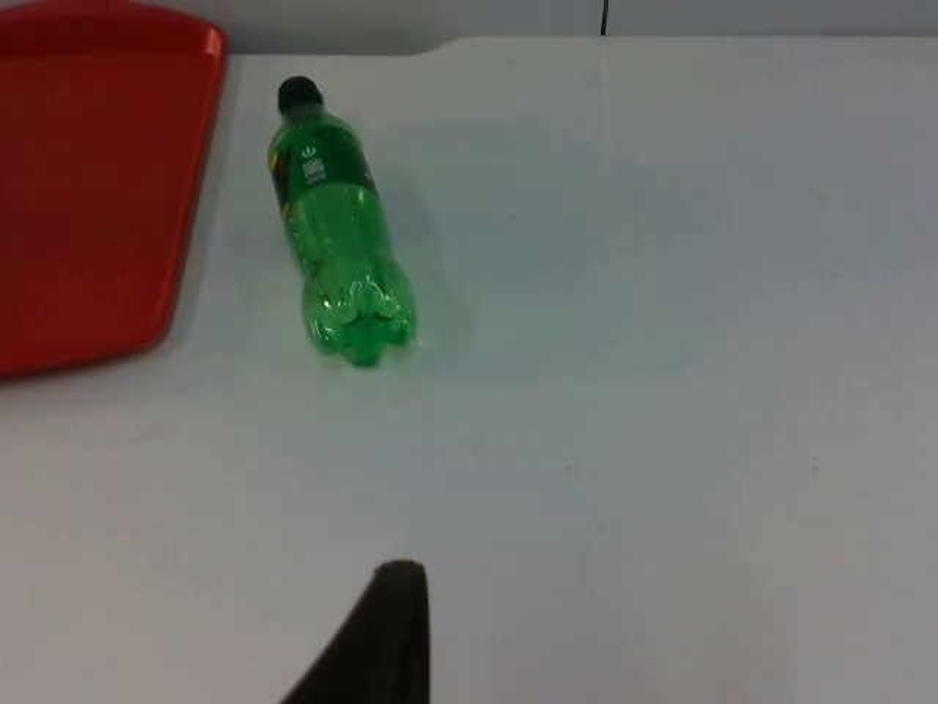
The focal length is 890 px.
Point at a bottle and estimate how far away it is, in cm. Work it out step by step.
Position in the image: (356, 289)
Edges: (287, 232), (381, 208)
Span in pixels = sqrt((381 - 287)^2 + (232 - 208)^2) = 97 px
Physical span ≈ 5.6 cm
Depth = focal length * physical span / span in pixels = 890 * 5.6 / 97 = 51.4 cm
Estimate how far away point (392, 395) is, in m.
0.491
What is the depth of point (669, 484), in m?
0.452
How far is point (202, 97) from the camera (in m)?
0.668
